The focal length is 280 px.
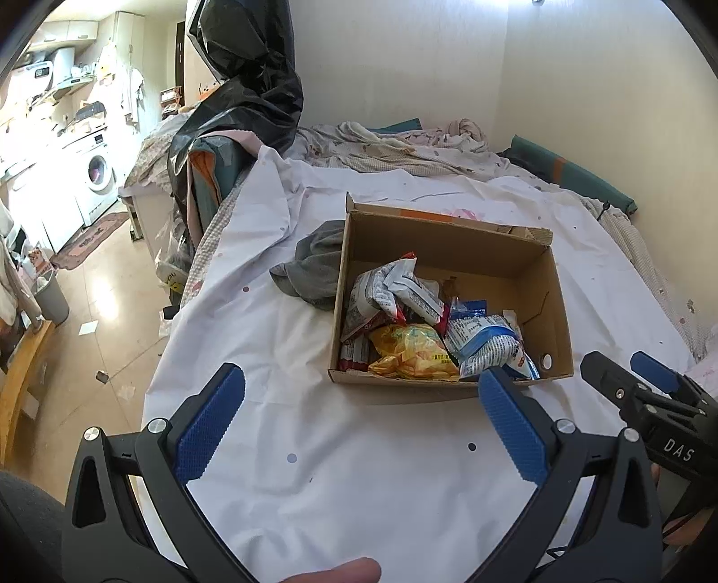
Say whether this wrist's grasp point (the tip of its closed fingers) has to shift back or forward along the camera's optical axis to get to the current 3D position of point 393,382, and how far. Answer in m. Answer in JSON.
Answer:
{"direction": "forward", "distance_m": 0.125}

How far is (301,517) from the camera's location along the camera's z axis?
19.0cm

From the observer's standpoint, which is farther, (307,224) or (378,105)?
(378,105)

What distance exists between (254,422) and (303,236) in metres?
0.390

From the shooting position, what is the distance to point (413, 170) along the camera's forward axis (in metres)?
0.907

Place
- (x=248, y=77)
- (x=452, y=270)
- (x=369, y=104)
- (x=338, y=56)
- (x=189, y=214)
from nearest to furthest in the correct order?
(x=452, y=270) → (x=189, y=214) → (x=248, y=77) → (x=338, y=56) → (x=369, y=104)

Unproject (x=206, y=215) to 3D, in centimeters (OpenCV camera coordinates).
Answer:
(-34.5, -16.1, 53.7)

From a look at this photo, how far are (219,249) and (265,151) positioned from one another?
0.260 meters

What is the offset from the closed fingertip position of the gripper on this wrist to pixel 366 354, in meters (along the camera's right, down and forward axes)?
(0.007, 0.046, 0.195)

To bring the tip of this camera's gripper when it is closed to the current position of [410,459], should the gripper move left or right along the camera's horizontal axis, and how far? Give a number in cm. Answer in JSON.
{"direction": "right", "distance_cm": 5.3}

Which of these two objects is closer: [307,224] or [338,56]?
[307,224]

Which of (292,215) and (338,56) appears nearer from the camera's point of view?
(292,215)

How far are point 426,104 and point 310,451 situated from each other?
1.892 m

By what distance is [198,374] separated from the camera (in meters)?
0.301

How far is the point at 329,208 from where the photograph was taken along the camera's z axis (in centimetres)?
60.2

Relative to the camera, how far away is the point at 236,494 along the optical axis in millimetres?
193

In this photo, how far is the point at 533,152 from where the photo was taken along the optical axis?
3.913ft

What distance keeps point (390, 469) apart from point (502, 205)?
30.28 inches

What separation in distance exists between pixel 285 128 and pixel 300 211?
0.364 meters

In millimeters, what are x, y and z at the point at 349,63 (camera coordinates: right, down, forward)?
(-67, -1338, 1253)

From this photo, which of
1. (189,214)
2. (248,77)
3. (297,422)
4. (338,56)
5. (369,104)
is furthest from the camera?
(369,104)

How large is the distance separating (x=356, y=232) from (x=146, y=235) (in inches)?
32.94

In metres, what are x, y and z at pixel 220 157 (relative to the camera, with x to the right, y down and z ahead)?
(-0.282, -0.263, 0.462)

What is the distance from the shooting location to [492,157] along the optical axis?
116.0 centimetres

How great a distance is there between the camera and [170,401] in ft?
0.859

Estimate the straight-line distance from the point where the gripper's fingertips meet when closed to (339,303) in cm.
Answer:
14.4

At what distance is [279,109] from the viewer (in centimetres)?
72.5
